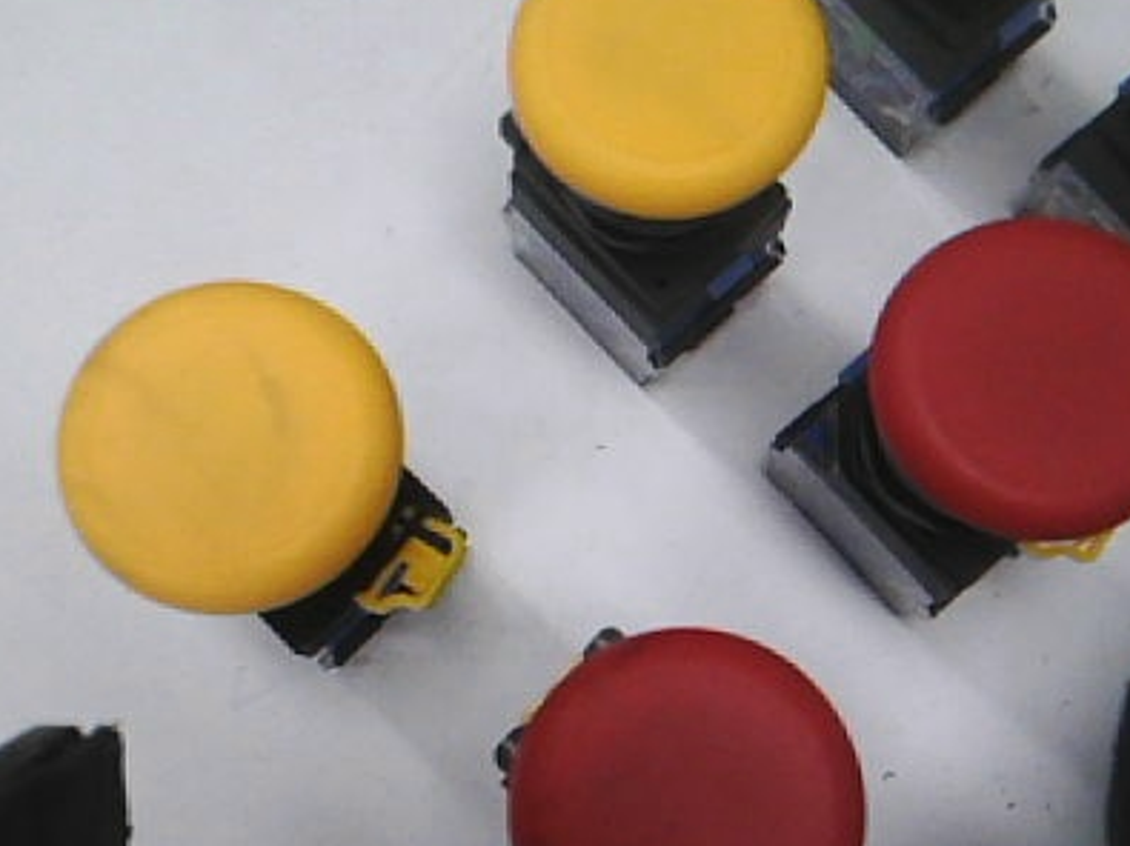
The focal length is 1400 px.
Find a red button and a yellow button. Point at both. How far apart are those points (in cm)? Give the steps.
Red button: pixel (688, 781), depth ≈ 14.9 cm
Yellow button: pixel (667, 38), depth ≈ 16.6 cm
Offset in the image plane ≈ 8.4 cm
Depth offset = 16.6 - 14.9 = 1.7 cm
Distance = √(offset in the image plane² + depth offset²) = √(8.4² + 1.7²) = 8.6 cm
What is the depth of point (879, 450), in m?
0.19
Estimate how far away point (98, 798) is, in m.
0.09
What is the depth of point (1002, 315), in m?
0.16
